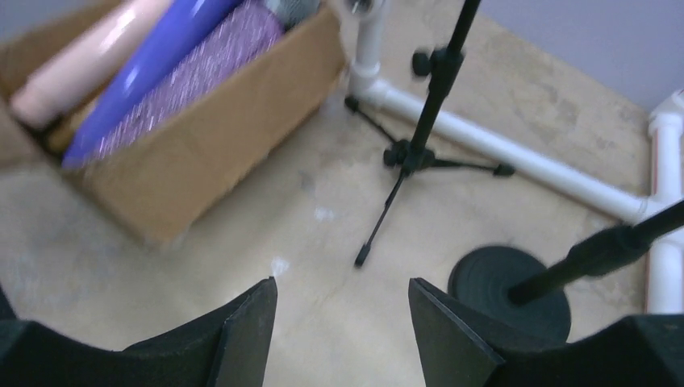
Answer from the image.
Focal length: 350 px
### What depth does the camera see the spot at x=225, y=164 at in millimeters?
249mm

### Give the range difference of the spot at x=594, y=35 relative to the spot at x=610, y=170. [millimeters]
64mm

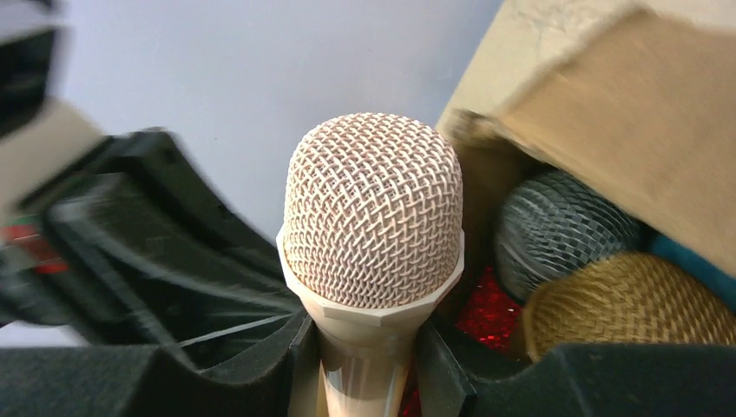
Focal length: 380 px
### What depth does the camera see the spot at x=421, y=29 at in millimeters?
401mm

### Give the range difference of the spot at x=273, y=112 relative to the spot at x=448, y=254. [millimeters]
324mm

